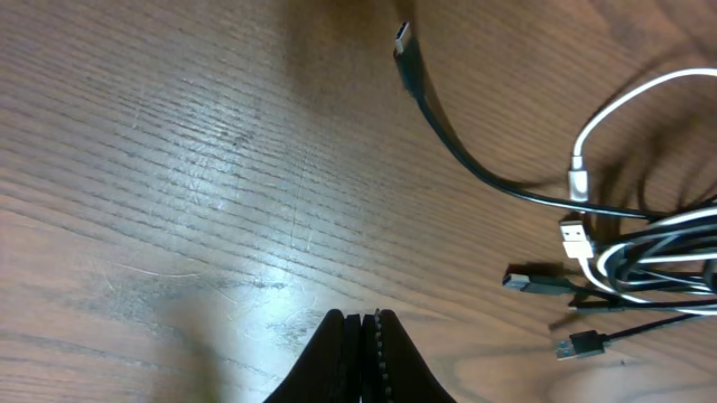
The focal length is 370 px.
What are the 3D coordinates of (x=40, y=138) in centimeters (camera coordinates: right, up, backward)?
(-13.6, 2.7, -15.3)

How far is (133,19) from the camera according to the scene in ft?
0.460

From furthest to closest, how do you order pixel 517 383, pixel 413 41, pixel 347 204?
pixel 517 383
pixel 347 204
pixel 413 41

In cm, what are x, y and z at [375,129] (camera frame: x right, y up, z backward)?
(0.7, 3.5, -17.6)

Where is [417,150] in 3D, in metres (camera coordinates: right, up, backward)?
(0.028, 0.026, -0.184)

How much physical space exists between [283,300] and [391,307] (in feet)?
0.216

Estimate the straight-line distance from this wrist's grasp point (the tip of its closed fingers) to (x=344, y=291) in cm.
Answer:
12.1

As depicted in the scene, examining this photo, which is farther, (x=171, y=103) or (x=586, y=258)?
(x=586, y=258)

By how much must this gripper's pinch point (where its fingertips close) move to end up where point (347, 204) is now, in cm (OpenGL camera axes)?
(-0.6, 3.3, -9.5)

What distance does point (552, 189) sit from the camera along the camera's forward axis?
0.208 meters

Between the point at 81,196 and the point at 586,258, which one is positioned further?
the point at 586,258

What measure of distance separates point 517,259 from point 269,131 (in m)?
0.166

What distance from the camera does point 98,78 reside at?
0.147 meters

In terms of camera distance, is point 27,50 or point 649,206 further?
point 649,206

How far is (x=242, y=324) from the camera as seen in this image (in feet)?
0.695

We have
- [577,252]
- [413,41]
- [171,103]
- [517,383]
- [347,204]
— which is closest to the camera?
[413,41]

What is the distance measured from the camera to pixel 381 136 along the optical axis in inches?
6.99

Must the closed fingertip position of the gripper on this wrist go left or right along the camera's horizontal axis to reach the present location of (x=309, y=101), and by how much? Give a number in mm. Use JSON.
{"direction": "left", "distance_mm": 22}

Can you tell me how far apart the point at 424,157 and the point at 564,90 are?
3.09 inches

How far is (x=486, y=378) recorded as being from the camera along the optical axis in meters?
0.273

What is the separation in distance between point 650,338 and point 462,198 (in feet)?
0.733

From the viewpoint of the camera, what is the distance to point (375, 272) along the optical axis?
212 millimetres

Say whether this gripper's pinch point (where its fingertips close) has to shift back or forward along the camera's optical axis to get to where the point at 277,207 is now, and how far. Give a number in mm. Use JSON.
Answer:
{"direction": "forward", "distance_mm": 89}

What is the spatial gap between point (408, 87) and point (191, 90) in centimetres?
9.2

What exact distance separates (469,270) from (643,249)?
3.49 inches

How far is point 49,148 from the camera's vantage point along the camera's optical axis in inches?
6.10

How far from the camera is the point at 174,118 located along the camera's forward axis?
15.8 cm
